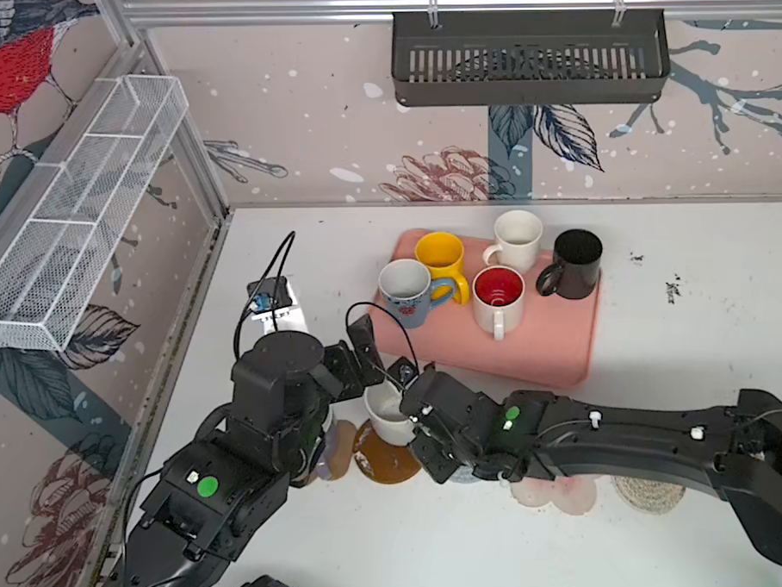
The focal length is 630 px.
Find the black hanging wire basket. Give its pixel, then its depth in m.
(440, 59), 0.963 m
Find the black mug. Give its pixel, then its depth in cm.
(574, 271), 104.3 cm
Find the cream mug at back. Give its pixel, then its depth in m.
(518, 233), 1.097 m
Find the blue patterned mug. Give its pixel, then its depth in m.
(406, 312), 0.984 m
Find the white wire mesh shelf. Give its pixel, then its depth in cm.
(35, 295), 70.9 cm
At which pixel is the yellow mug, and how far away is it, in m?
(443, 252), 1.059 m
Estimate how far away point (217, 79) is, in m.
1.073
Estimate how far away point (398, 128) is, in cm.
114.8
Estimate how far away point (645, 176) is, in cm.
123.2
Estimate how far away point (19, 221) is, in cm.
71.8
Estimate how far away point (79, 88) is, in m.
0.885
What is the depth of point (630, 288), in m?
1.106
